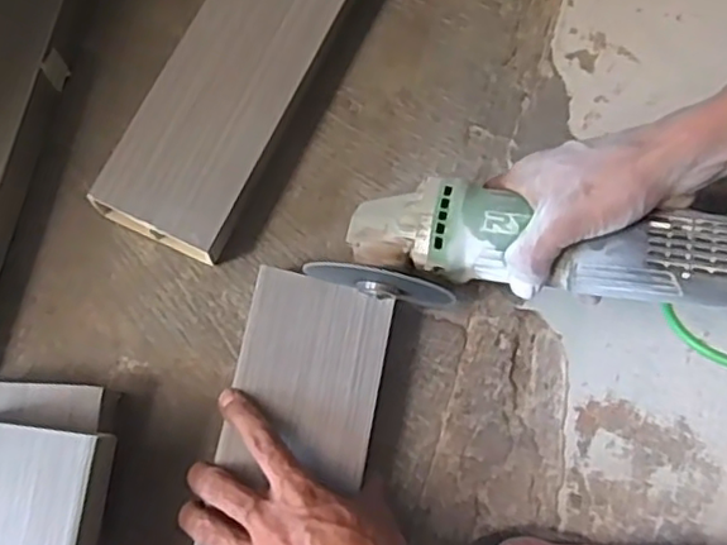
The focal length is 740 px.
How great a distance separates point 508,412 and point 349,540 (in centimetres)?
18.3

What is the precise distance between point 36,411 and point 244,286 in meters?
0.172

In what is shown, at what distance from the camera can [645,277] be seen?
44.7cm

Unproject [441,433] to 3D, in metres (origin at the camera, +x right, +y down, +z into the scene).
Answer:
(0.057, 0.119, 0.571)

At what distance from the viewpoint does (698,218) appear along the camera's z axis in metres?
0.442

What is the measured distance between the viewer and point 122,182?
537 millimetres

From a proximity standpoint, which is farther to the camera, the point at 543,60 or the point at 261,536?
the point at 543,60

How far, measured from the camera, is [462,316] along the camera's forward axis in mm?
592

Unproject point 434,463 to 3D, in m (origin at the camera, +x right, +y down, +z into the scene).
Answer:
(0.051, 0.140, 0.567)

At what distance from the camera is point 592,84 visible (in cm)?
62.8

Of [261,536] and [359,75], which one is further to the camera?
[359,75]

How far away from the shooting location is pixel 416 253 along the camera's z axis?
48.0 centimetres

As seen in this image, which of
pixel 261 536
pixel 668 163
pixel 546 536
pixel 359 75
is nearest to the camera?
pixel 668 163

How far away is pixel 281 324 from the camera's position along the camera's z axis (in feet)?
1.705

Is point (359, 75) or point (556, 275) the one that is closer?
point (556, 275)

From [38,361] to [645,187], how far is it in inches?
17.30

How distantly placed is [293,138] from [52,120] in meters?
0.200

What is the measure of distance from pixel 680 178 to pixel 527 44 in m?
0.261

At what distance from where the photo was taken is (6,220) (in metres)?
0.579

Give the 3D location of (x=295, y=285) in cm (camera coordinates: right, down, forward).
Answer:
(-5.0, 0.8, 53.6)

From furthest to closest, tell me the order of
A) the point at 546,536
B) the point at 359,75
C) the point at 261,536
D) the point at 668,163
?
1. the point at 359,75
2. the point at 546,536
3. the point at 261,536
4. the point at 668,163

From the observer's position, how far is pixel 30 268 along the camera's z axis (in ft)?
1.894

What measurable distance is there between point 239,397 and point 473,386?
0.183 meters
